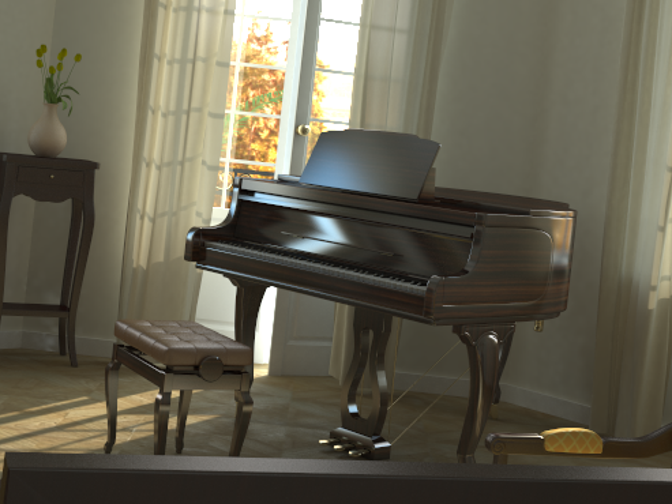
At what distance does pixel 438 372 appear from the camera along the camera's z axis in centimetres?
699

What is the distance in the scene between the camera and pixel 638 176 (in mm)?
6247

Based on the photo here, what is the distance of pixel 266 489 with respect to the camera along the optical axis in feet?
3.45

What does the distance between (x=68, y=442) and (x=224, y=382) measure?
0.92 meters

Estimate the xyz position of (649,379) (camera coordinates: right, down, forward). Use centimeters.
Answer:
(156, 63, 613)

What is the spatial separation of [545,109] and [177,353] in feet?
10.4

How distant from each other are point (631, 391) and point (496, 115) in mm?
1716

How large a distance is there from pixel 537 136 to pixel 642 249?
3.28 ft

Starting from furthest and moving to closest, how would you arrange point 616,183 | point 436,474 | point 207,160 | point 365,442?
point 207,160
point 616,183
point 365,442
point 436,474

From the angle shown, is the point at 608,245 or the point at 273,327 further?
the point at 273,327

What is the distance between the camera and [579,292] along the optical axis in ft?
21.8

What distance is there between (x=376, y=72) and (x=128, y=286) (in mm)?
1833

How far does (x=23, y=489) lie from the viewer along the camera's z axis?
3.24 ft

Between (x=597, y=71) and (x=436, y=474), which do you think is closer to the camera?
(x=436, y=474)

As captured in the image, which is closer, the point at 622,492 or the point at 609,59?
the point at 622,492

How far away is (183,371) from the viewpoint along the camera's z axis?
15.3 ft

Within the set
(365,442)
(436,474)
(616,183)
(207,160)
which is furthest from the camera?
(207,160)

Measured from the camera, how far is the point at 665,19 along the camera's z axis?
20.0 feet

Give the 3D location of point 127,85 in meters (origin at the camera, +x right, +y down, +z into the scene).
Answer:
(-1.19, -0.96, 6.84)

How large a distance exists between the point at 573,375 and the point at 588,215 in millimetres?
872

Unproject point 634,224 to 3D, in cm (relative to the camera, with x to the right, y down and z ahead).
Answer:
(153, -15, 627)

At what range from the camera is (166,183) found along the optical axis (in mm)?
6712

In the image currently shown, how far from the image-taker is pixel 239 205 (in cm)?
568
